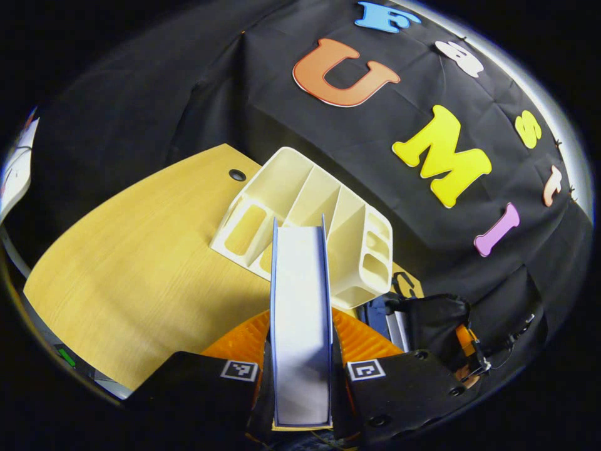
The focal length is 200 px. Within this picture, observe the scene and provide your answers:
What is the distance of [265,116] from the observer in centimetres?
53.0

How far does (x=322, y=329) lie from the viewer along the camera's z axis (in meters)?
0.097

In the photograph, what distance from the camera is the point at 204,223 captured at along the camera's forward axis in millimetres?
356

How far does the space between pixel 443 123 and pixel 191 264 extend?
0.796 meters

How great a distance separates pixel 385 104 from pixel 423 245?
1.984 ft

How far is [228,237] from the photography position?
36.9cm

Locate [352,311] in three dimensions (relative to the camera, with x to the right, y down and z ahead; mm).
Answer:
(124, 231, 421)

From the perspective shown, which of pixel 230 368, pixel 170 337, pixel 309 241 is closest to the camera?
pixel 230 368

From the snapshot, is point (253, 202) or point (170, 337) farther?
point (253, 202)

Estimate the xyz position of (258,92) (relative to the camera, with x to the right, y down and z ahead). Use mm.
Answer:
(-132, -473, 478)

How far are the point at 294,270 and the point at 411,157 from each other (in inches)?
24.13

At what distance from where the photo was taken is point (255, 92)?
479 mm

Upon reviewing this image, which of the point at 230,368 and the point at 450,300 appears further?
the point at 450,300

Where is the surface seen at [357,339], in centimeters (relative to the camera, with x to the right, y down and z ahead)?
(3.1, 7.1, 8.8)

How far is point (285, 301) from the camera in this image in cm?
10.9

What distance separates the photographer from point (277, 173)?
42.5 cm

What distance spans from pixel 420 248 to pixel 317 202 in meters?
0.532

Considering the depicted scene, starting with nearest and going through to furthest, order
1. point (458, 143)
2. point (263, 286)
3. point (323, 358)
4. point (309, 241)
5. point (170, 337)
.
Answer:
point (323, 358)
point (309, 241)
point (170, 337)
point (263, 286)
point (458, 143)

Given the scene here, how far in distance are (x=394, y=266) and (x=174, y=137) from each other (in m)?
1.056

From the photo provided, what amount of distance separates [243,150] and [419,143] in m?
0.586

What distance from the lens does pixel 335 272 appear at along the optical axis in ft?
1.262

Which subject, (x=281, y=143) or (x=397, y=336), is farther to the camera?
(x=281, y=143)

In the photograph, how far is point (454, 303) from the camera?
0.357 meters
